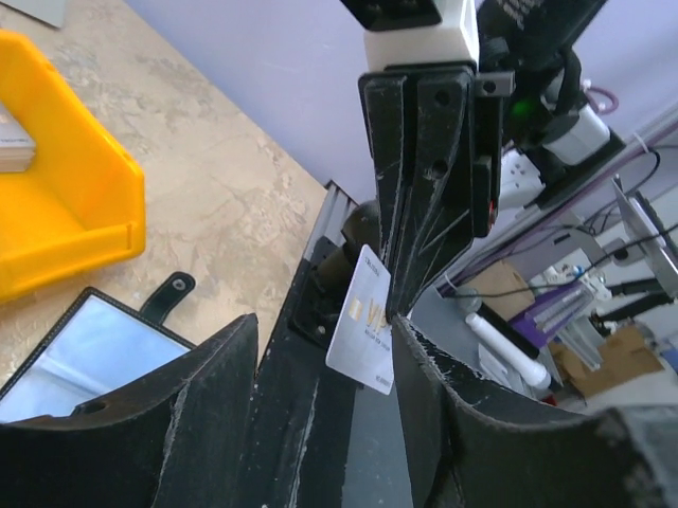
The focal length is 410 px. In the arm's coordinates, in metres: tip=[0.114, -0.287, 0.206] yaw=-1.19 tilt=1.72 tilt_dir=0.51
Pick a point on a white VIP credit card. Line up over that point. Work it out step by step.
White VIP credit card: at (358, 354)
Spot straight below the gripper: (110, 500)
Gap right in the picture ~ 0.037 m
Gap up in the picture ~ 0.021 m
Picture right, in the arm's axes = (cos(yaw), sin(yaw)) = (cos(-1.19), sin(-1.19)) = (0.372, -0.928)
Picture up, in the arm's axes = (-sin(yaw), cos(yaw)) = (0.928, 0.372)
Move = gap right * picture right + gap up * picture up = 0.037 * (0.372, -0.928) + 0.021 * (0.928, 0.372) = (0.033, -0.027) m
Goal = tip + move = (0.114, -0.287) + (0.033, -0.027) = (0.147, -0.314) m
Distance to move = sqrt(0.033**2 + (-0.027)**2) = 0.043 m
Already lined up (within 0.02 m)? 0.043 >= 0.02, so no
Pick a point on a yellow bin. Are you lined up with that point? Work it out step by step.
Yellow bin: at (71, 212)
Spot straight below the gripper: (110, 500)
Gap right in the picture ~ -0.118 m
Gap up in the picture ~ 0.185 m
Picture right, in the arm's axes = (cos(yaw), sin(yaw)) = (cos(-1.19), sin(-1.19)) = (0.372, -0.928)
Picture up, in the arm's axes = (-sin(yaw), cos(yaw)) = (0.928, 0.372)
Move = gap right * picture right + gap up * picture up = -0.118 * (0.372, -0.928) + 0.185 * (0.928, 0.372) = (0.128, 0.178) m
Goal = tip + move = (0.114, -0.287) + (0.128, 0.178) = (0.242, -0.109) m
Distance to move = sqrt(0.128**2 + 0.178**2) = 0.219 m
Lined up (within 0.02 m)? 0.219 >= 0.02, so no
